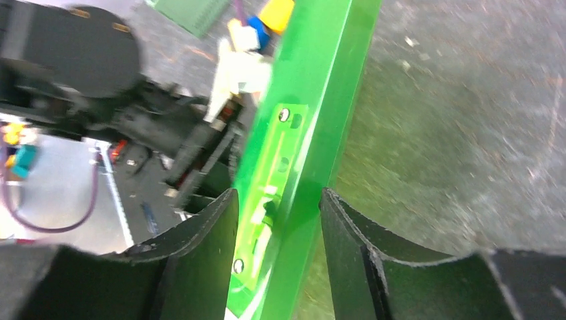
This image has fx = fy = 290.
Query: What's the length of the vector from the surface at (x=287, y=112) to the surface at (x=161, y=59)?
Result: 44.1 centimetres
Query: Looking at this photo, what's the depth of the surface at (x=330, y=135)?
Result: 15.2 centimetres
Query: As seen in the photo, which lies farther from the camera: the surface at (x=161, y=59) or the surface at (x=454, y=135)?
Result: the surface at (x=161, y=59)
Query: In this picture, how far from the camera is the surface at (x=287, y=112)?
Result: 15.9 centimetres
Query: What's the camera's distance to the surface at (x=522, y=173)?
Result: 22.6 centimetres
Query: Please estimate how far the surface at (x=316, y=98) lies from the surface at (x=521, y=219).
Result: 19.9 centimetres
